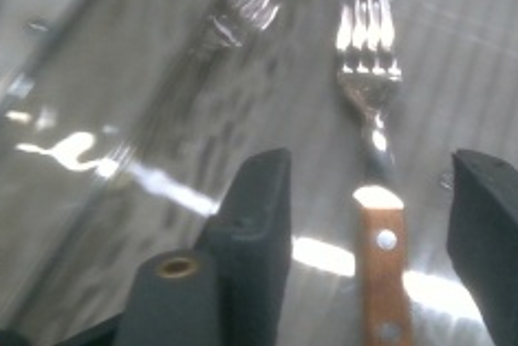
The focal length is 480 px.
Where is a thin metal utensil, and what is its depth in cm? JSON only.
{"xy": [369, 73], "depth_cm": 19.8}
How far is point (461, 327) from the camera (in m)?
0.159
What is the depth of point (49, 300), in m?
0.158
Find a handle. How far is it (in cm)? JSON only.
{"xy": [389, 329], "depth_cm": 15.3}
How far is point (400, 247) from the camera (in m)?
0.165
